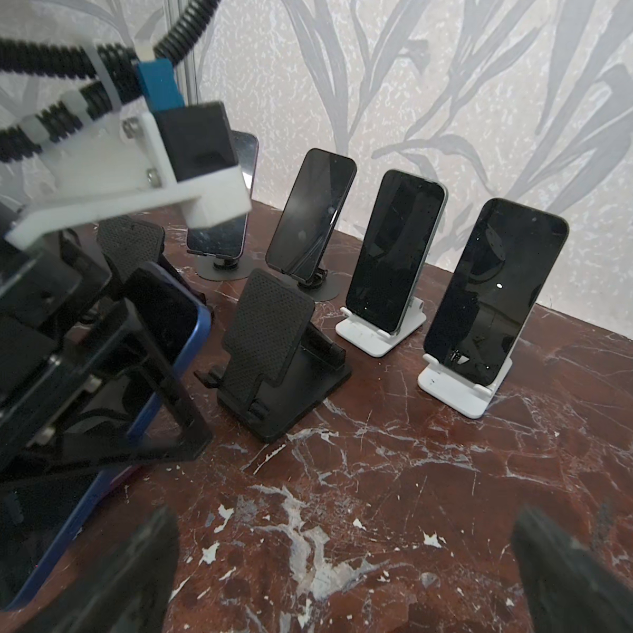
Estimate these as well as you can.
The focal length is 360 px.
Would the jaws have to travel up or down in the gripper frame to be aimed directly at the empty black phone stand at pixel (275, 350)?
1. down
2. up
1.
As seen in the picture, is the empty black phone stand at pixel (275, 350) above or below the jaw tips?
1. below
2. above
2.
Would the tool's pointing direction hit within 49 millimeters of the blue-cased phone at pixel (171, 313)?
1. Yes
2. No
2.
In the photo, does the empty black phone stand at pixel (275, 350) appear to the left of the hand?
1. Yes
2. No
1.
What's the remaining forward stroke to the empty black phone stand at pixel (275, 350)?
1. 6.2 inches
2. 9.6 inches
1.
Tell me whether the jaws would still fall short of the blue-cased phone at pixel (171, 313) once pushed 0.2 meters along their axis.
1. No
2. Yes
1.
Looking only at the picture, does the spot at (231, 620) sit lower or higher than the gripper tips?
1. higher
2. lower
2.
